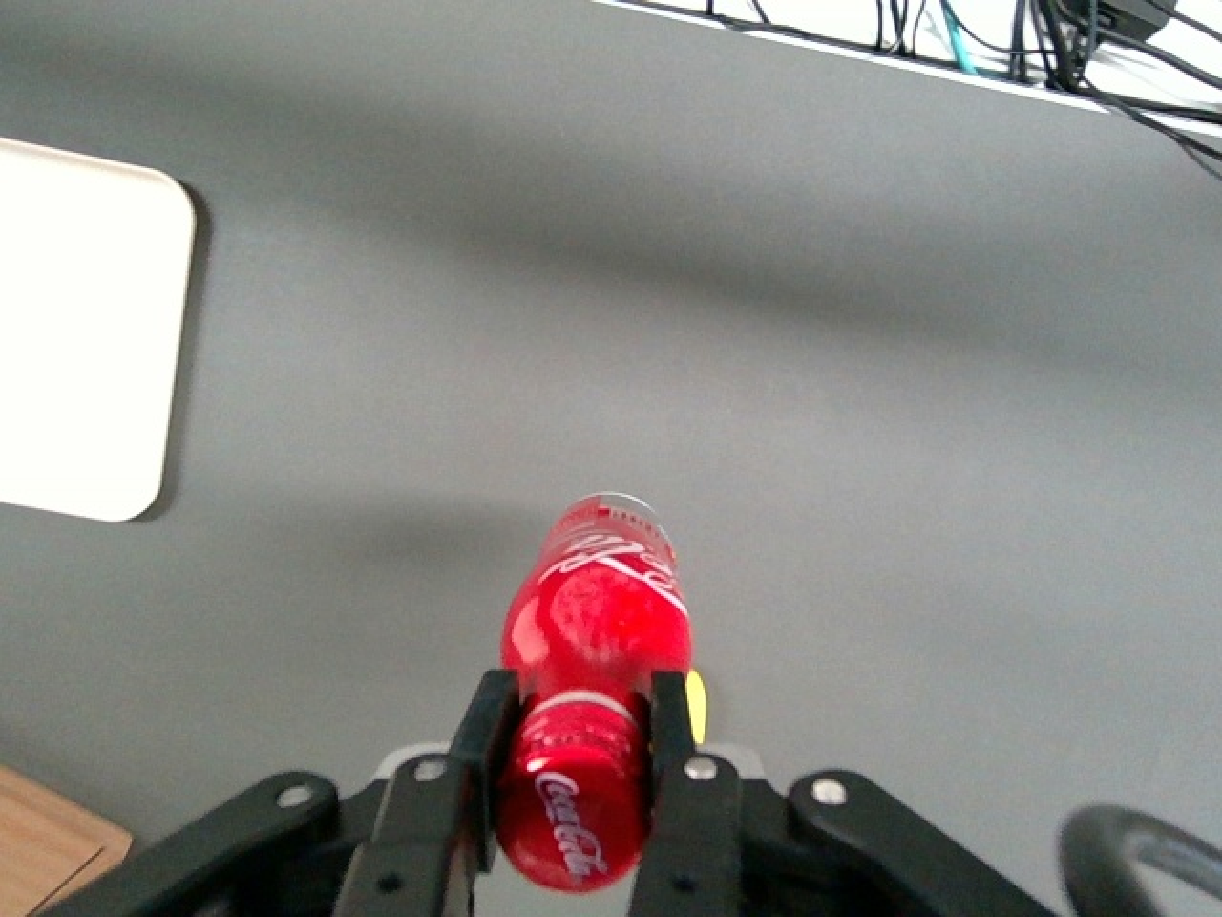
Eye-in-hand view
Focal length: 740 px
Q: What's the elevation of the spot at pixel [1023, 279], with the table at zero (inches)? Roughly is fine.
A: It's 0 inches up.
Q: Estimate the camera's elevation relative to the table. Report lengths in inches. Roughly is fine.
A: The camera is at 22 inches.
